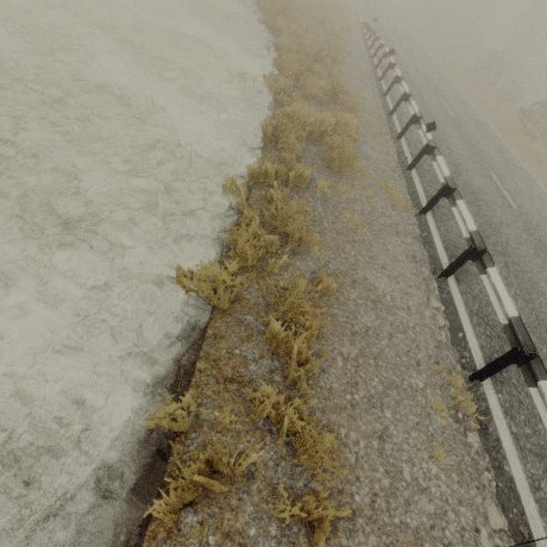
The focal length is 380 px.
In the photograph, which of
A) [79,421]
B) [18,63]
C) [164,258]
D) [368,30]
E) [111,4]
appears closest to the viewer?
[79,421]

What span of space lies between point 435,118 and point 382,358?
13.0 metres

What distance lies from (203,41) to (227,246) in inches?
355

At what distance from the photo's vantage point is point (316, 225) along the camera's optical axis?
6363mm

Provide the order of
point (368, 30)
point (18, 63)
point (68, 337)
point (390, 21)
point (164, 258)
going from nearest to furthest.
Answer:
point (68, 337)
point (164, 258)
point (18, 63)
point (368, 30)
point (390, 21)

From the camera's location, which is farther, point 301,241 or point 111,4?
point 111,4

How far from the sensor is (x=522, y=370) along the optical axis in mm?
5001

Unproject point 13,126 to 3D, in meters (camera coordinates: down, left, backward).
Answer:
(-2.25, 3.95, -5.61)

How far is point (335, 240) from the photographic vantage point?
6.31m

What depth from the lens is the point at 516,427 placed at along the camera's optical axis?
502cm

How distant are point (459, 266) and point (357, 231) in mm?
1835

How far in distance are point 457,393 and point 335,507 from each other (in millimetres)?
2380

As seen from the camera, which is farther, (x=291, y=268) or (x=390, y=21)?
(x=390, y=21)

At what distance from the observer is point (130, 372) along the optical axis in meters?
3.98

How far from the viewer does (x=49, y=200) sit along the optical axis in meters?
5.00

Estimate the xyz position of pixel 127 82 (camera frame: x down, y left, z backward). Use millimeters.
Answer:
(-4104, 3123, -7782)

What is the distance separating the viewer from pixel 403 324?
5.66 metres

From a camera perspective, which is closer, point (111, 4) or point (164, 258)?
point (164, 258)

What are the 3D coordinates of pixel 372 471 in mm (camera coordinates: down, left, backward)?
(1917, -978, -3971)

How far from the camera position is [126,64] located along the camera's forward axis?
27.2 ft

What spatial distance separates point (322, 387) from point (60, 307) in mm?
2964

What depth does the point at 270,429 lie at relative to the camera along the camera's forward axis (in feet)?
12.4

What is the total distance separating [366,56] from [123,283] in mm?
19082
